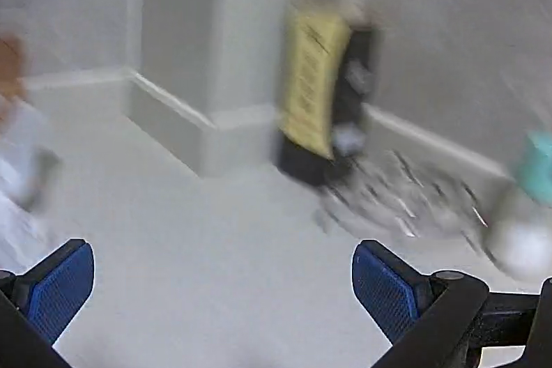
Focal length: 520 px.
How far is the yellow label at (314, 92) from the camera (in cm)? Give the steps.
Actual span ≈ 13.9 cm
Edges: (310, 150), (321, 10)
Span in the image = √((321 − 310)² + (150 − 10)²) = 140 px
Depth = focal length × actual span ÷ span in the image = 520 × 13.9 ÷ 140 = 51.6 cm
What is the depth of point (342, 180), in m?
0.525
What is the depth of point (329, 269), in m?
0.400
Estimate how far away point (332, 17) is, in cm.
47.3
